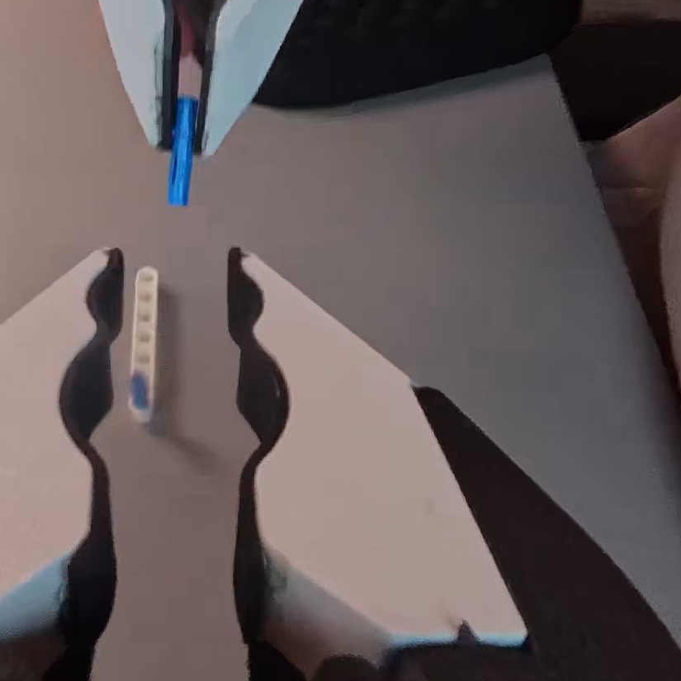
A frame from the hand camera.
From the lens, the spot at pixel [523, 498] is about 8.6 centimetres away.
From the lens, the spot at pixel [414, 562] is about 7.6 centimetres away.
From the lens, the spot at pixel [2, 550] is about 6.5 centimetres away.
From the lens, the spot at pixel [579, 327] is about 25.1 centimetres away.
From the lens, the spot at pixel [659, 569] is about 21.1 centimetres away.
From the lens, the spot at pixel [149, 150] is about 26.1 centimetres away.
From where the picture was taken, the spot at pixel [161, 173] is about 25.6 centimetres away.
